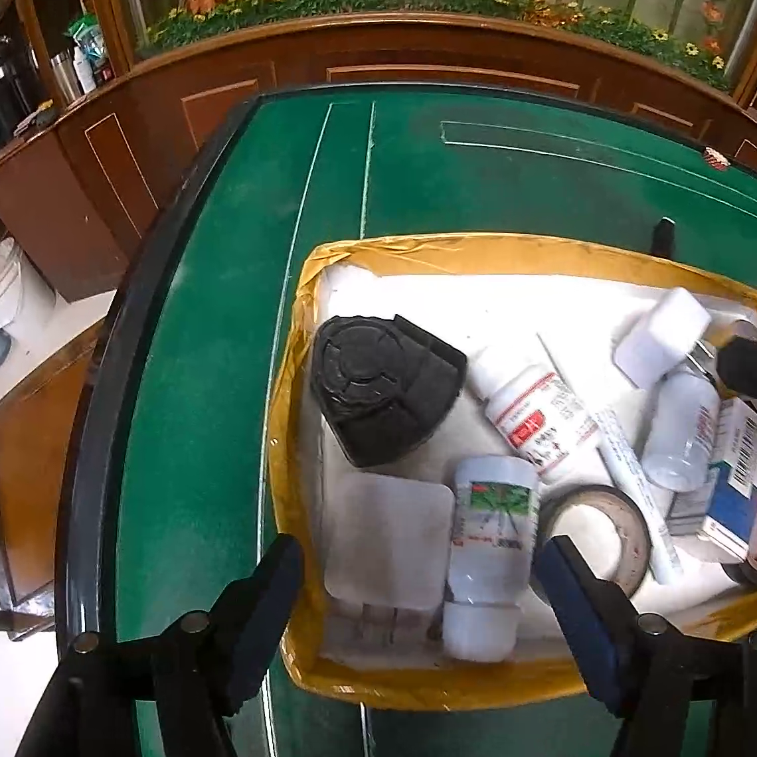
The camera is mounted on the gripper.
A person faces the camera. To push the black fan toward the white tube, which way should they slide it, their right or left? left
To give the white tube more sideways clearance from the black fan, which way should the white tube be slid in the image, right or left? right
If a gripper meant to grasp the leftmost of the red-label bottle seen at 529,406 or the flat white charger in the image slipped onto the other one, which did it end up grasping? the red-label bottle
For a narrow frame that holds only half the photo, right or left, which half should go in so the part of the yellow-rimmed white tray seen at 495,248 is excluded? left
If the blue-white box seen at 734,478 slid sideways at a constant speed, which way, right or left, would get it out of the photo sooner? right
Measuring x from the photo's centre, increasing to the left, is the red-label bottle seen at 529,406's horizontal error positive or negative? negative
